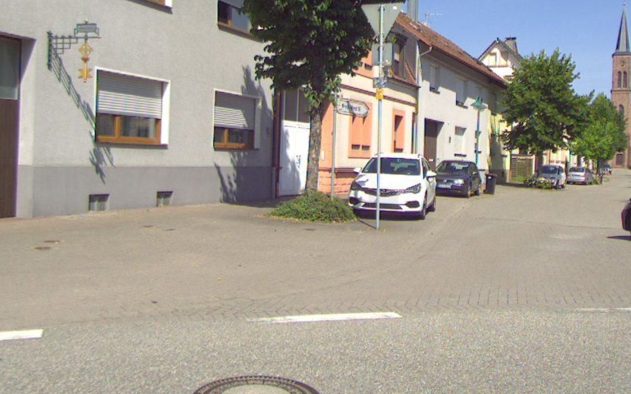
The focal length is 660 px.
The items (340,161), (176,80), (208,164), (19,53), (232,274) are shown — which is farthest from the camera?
(340,161)

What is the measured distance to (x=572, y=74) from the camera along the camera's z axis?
41.1 m

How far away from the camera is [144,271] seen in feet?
25.5

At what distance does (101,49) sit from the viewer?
44.3 feet

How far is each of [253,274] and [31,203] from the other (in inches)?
245

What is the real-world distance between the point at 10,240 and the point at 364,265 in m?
5.09

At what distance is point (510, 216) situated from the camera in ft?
53.9

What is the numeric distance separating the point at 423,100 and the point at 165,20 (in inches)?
753

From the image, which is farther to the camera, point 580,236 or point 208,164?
point 208,164

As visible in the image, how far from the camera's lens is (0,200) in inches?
478

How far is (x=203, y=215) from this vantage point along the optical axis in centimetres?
1371

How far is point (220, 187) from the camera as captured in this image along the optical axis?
17.5 meters

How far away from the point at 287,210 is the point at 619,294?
786 centimetres

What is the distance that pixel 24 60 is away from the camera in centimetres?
1205

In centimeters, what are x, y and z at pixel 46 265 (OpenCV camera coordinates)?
(-316, 77, 790)

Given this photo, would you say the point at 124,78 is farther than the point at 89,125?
Yes

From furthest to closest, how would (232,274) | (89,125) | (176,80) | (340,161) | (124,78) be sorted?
(340,161) → (176,80) → (124,78) → (89,125) → (232,274)

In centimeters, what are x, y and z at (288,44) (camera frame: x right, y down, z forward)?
(-60, -325, 1452)

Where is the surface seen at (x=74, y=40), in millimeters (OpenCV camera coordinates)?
(-4668, -2924, 12783)

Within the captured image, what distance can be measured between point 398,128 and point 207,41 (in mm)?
14115

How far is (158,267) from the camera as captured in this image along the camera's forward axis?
818 cm

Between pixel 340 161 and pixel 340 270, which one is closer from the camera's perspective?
pixel 340 270

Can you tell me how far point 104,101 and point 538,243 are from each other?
29.7 ft
